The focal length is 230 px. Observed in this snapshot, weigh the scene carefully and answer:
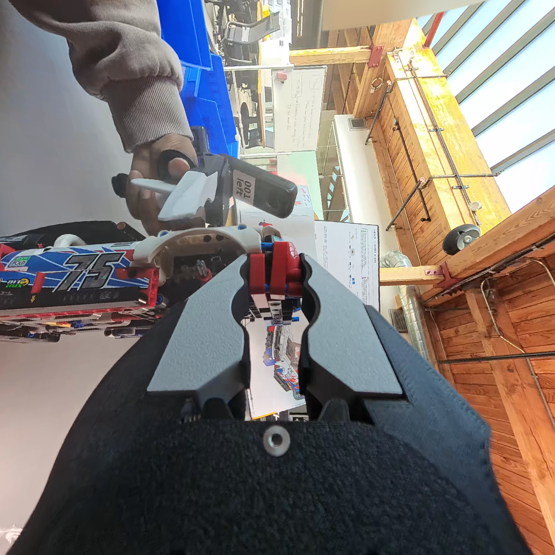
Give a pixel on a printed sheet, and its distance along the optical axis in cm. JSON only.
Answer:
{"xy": [345, 261], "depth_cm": 62.6}

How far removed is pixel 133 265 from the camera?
0.13 metres

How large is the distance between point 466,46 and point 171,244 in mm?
6751

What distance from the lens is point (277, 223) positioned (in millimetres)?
516

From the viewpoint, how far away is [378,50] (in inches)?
178.93

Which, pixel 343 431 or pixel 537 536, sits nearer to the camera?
pixel 343 431

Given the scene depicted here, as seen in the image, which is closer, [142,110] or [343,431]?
[343,431]

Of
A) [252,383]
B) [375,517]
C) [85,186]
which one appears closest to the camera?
[375,517]

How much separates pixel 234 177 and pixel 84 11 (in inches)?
6.63

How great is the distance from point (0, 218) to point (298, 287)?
292 mm

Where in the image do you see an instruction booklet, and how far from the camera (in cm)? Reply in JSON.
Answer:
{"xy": [282, 360], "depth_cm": 53.3}

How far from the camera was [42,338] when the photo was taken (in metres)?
0.19

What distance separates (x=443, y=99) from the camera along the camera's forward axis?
4.06 meters

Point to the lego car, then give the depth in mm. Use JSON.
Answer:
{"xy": [90, 276], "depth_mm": 127}

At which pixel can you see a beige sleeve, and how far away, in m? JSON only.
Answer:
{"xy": [135, 75], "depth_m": 0.207}

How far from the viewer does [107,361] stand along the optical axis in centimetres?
33.8

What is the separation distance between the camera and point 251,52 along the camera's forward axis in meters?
3.11

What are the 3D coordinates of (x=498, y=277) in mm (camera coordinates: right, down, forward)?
(2567, -5, 2705)

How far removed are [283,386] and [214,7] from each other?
5.47 meters

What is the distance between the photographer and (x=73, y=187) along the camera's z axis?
29.6cm

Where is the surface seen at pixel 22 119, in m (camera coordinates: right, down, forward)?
(-0.262, -0.162, 0.239)
